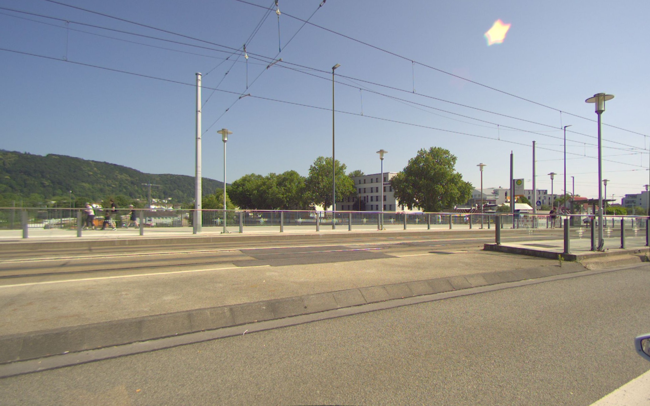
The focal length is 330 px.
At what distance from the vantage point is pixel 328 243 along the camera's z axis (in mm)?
11475

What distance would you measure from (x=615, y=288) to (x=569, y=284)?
714mm

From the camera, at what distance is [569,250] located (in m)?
9.01

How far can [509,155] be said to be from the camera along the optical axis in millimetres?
51023

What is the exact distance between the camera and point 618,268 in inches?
332

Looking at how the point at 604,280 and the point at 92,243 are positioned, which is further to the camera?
the point at 92,243

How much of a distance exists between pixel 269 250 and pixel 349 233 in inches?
256

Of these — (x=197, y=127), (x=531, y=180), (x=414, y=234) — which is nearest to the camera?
(x=414, y=234)

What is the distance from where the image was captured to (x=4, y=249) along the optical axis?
9.14 m

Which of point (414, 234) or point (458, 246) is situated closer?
point (458, 246)

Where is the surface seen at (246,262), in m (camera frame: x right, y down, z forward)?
(-1.78, 1.20, 7.31)

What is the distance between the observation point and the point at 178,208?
2464 cm

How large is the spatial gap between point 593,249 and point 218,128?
46.9 feet

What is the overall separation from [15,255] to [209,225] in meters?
16.9

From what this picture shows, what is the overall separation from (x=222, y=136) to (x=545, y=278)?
1291 centimetres

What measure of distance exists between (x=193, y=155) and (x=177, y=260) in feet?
49.4

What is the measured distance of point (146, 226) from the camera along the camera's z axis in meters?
22.6

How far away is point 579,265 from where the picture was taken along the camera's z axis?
857 cm

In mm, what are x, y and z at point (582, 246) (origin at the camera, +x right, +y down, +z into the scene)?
(7814, 1207, 10217)

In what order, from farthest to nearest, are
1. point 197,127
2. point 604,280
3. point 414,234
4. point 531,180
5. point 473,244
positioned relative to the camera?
point 531,180 > point 197,127 > point 414,234 > point 473,244 > point 604,280

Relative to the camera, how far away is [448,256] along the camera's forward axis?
28.9 ft

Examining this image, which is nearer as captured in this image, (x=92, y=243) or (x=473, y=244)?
(x=92, y=243)

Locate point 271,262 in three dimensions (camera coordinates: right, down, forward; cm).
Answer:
(-125, 122, 741)
